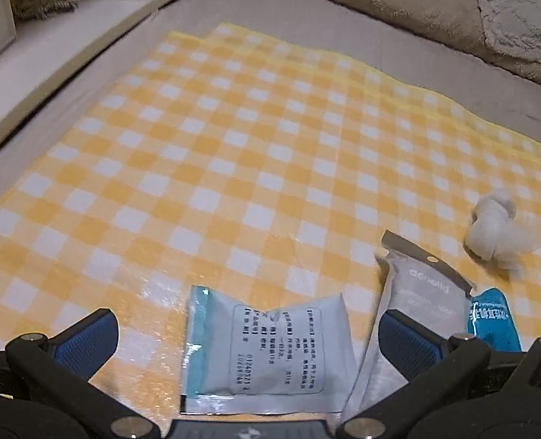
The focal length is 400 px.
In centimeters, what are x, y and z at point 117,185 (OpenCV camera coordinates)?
(-10.7, -2.4, 26.2)

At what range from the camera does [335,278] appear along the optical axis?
0.255 m

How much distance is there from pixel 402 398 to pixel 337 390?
140mm

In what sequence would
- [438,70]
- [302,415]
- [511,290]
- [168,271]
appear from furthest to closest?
1. [438,70]
2. [511,290]
3. [168,271]
4. [302,415]

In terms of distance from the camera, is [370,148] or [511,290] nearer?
[511,290]

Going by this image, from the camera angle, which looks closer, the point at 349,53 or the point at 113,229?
the point at 113,229

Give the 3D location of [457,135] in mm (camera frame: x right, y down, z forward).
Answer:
(221, -98, 420)

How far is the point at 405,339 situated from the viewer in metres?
0.117

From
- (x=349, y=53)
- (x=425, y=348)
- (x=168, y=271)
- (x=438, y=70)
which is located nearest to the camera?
(x=425, y=348)

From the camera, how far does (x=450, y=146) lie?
1.317 ft

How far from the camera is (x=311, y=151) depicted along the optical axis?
33.8cm

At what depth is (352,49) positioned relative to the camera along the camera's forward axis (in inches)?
20.21

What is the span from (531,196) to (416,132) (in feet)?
0.510

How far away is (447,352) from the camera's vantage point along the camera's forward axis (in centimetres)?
9.4

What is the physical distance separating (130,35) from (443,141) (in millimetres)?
382

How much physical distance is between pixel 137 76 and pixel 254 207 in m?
0.194

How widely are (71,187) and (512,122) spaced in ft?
1.840

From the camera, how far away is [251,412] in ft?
0.604

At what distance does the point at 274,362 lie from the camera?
0.619 feet

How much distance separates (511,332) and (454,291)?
0.209ft

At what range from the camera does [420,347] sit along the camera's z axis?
108 mm

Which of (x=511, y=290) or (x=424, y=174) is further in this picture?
(x=424, y=174)

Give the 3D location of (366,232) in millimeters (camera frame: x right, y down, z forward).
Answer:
(72, 10, 290)
